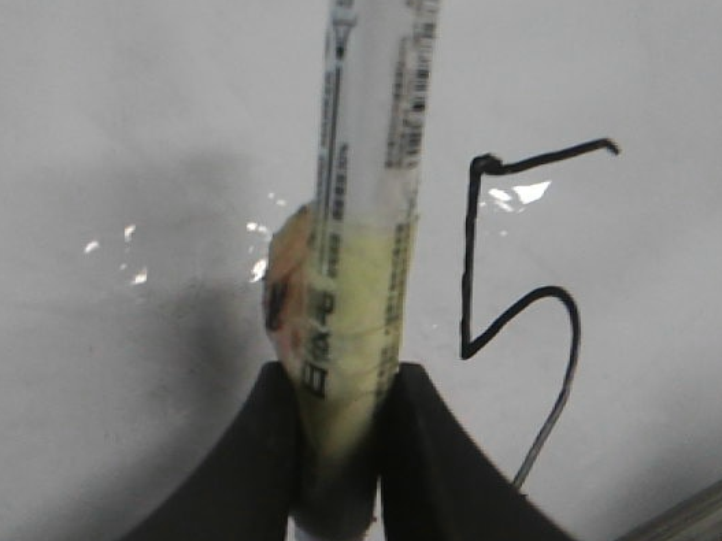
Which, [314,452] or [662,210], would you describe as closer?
[314,452]

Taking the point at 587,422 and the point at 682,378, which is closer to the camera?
the point at 587,422

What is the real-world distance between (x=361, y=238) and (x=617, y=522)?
187 mm

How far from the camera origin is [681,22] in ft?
0.782

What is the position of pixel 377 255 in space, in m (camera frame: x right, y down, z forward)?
(0.003, -0.002, 0.103)

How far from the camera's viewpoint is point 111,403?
0.497ft

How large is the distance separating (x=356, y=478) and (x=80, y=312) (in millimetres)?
71

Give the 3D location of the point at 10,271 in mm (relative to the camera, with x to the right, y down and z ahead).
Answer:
(-72, 0, 138)

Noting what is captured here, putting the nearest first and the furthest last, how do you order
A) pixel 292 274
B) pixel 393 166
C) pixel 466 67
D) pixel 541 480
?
pixel 393 166, pixel 292 274, pixel 466 67, pixel 541 480

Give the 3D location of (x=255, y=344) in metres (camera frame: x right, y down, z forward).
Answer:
(-0.026, 0.018, 0.167)

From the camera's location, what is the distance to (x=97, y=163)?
0.145m

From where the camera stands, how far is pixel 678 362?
0.829 feet

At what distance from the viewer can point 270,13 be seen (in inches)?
6.35

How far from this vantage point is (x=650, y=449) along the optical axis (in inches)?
9.75

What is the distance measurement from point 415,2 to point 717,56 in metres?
0.206

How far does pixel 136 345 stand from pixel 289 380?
63 mm

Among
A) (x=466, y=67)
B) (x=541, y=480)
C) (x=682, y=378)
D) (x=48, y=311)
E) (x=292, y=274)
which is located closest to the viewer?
(x=292, y=274)

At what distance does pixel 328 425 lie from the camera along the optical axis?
0.114m

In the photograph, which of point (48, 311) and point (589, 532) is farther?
point (589, 532)

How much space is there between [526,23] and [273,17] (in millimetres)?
84

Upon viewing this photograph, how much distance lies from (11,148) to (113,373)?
0.052m

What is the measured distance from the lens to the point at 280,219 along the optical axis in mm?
167

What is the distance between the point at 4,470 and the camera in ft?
0.466
